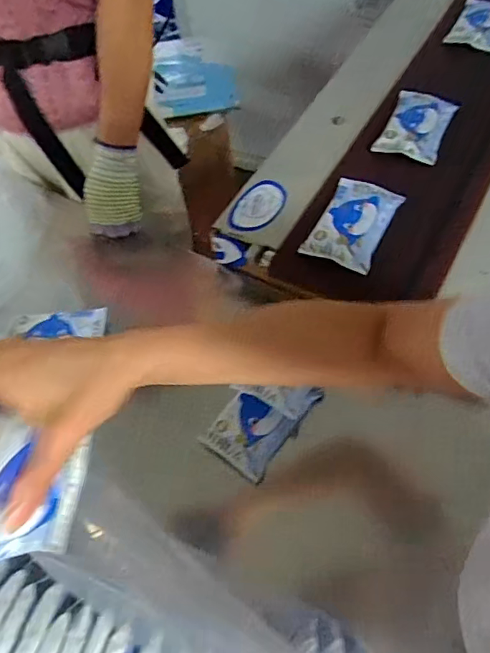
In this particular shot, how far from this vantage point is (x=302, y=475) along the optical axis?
0.74 metres

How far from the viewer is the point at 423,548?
704 mm

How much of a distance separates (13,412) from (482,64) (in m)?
0.88

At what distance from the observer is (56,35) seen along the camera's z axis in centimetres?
65.8

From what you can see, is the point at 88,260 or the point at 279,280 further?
the point at 88,260

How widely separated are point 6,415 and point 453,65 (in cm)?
85.0

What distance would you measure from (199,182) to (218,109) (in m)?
0.19

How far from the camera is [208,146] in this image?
4.128 feet

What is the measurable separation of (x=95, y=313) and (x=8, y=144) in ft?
1.13

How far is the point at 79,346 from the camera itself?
299 millimetres

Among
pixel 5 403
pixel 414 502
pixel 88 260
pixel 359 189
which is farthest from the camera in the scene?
pixel 88 260

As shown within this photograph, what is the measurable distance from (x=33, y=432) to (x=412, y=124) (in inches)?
26.32

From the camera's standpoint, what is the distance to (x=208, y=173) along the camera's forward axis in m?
1.32

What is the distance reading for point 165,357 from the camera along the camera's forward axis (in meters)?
0.32

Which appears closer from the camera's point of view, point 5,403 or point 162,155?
point 5,403

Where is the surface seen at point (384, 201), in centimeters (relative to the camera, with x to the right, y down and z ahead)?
(18.0, -16.1, 62.9)

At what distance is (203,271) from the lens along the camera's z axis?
0.93m

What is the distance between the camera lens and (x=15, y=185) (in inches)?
28.90

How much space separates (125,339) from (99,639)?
0.23 m

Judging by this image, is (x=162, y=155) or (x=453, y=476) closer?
(x=453, y=476)

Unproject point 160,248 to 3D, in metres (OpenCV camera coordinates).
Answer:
(-0.150, -0.139, 0.871)

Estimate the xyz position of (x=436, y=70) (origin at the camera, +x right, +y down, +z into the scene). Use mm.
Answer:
(309, -413, 786)

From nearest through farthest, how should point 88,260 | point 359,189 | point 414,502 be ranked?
point 359,189, point 414,502, point 88,260
